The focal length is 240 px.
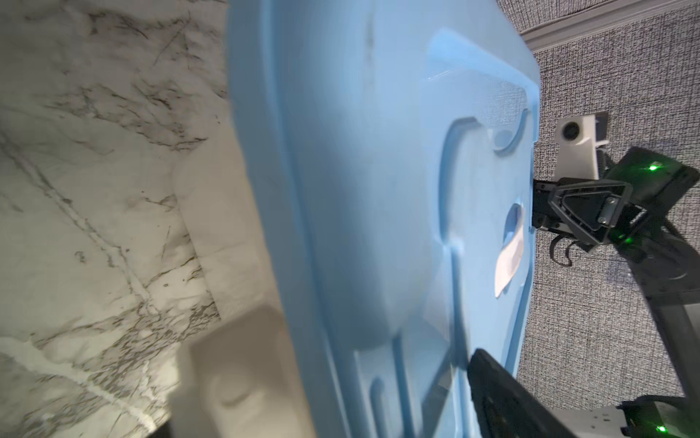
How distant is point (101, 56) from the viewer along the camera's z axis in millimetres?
138

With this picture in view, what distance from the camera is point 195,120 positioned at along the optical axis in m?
0.175

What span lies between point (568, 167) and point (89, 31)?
46.4cm

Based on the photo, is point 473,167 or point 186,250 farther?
point 186,250

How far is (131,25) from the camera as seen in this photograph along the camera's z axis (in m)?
0.147

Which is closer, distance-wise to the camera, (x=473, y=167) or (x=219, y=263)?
(x=473, y=167)

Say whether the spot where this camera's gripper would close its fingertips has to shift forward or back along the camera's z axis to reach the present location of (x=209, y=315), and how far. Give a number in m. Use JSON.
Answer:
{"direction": "forward", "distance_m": 0.093}

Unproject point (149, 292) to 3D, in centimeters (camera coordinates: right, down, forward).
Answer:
(-13.8, 4.1, 15.9)

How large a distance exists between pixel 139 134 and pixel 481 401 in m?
0.220

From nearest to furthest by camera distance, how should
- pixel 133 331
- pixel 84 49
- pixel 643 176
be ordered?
pixel 84 49 < pixel 133 331 < pixel 643 176

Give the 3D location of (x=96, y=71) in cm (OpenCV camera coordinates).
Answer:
(-14.8, -8.0, 13.7)

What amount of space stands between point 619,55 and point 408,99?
76.0 centimetres

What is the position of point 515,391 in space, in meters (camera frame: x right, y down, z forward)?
(0.045, 0.045, 0.071)

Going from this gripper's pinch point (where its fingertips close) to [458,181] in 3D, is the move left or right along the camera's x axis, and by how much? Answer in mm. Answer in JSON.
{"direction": "right", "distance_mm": 33}

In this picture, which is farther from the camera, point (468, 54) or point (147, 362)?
point (147, 362)

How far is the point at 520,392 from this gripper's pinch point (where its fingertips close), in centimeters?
5.3

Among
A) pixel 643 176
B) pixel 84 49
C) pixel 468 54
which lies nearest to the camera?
pixel 468 54

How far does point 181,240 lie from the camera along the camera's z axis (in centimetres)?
17.1

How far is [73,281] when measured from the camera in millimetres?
134

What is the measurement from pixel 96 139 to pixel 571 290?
0.876 metres

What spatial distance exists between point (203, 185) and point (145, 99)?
5.7 centimetres

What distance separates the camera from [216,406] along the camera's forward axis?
7.0 cm

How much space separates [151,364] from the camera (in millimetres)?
162

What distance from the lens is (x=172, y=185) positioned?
166 mm

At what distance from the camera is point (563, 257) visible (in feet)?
2.063

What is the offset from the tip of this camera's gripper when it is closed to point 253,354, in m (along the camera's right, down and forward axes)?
(-0.070, 0.030, 0.068)
